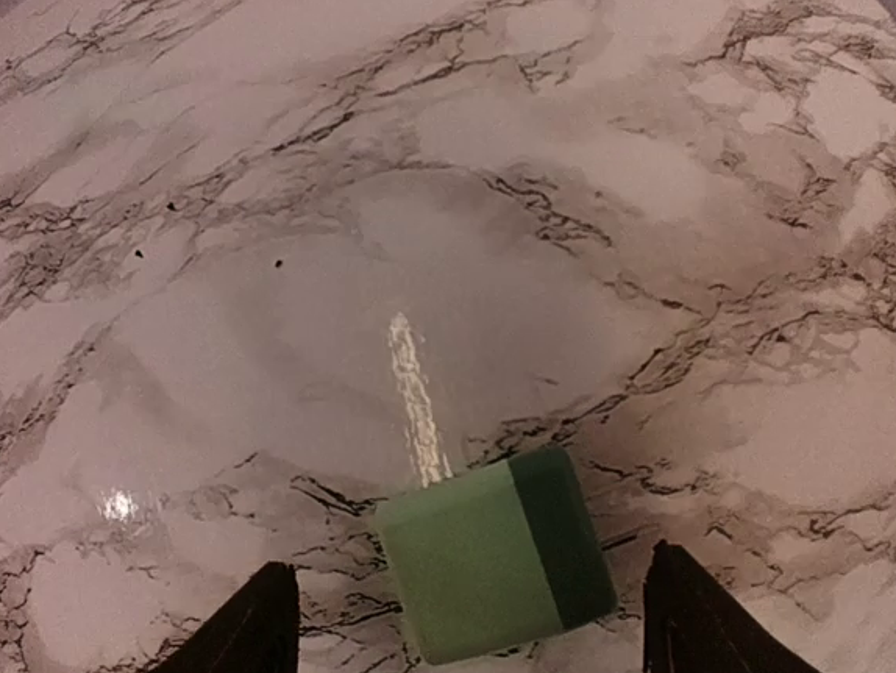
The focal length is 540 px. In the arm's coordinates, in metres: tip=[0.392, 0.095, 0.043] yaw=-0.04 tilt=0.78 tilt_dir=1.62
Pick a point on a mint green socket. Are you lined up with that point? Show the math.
Mint green socket: at (495, 559)
Going straight down, the gripper lands at: (466, 582)
Offset right in the image ≈ 0.006 m
Offset up in the image ≈ 0.005 m
Image right, in the arm's axes = (cos(yaw), sin(yaw)) = (cos(-0.04), sin(-0.04)) = (0.999, -0.040)
Image up, in the arm's axes = (-sin(yaw), cos(yaw)) = (0.040, 0.999)
Move = offset right · image right + offset up · image up = 0.006 · (0.999, -0.040) + 0.005 · (0.040, 0.999) = (0.006, 0.005) m
New position = tip + move = (0.392, 0.095) + (0.006, 0.005) = (0.398, 0.100) m
Distance to move = √(0.006² + 0.005²) = 0.008 m
Lined up (within 0.02 m)? 0.008 < 0.02, so yes
